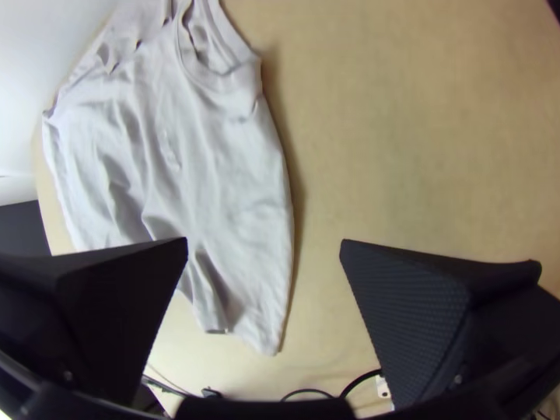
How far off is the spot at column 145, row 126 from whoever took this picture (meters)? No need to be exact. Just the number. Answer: 0.32
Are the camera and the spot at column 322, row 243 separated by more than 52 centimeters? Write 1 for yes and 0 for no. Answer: 0
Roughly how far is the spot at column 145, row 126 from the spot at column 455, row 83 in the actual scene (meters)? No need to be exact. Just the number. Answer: 0.37
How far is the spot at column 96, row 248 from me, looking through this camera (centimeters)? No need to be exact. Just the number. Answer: 45
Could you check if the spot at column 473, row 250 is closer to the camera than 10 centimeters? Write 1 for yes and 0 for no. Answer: 0
